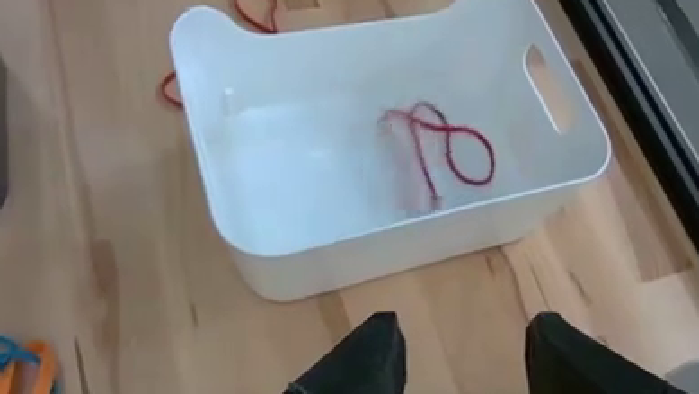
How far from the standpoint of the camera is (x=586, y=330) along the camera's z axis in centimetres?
32.1

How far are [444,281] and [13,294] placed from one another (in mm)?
220

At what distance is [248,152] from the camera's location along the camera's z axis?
0.35m

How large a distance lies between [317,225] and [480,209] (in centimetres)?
10.5

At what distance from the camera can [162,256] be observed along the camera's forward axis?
32.3cm

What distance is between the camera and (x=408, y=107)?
0.38 m

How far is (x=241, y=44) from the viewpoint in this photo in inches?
12.80

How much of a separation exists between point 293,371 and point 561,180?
0.18m

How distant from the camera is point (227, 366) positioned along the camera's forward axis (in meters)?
0.30

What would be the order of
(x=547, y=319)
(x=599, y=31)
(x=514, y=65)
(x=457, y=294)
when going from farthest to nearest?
(x=599, y=31), (x=514, y=65), (x=457, y=294), (x=547, y=319)

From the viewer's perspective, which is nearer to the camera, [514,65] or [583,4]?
[514,65]

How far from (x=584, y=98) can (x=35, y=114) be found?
0.31 m

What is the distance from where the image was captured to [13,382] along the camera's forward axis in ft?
0.93

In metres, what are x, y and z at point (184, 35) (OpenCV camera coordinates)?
(-0.077, -0.076, 0.297)

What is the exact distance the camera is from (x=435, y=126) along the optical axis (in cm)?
37.5

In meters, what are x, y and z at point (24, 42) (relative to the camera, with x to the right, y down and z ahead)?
(-0.193, -0.091, 0.384)

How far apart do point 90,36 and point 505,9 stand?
0.832ft

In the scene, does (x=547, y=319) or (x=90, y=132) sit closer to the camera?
(x=547, y=319)

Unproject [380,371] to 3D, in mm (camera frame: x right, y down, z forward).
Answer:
(4, 24, 79)

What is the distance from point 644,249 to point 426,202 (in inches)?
5.63

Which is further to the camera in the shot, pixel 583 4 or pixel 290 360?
pixel 583 4

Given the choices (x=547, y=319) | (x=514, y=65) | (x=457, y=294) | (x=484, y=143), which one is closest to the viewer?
(x=547, y=319)

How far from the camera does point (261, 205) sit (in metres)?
0.34
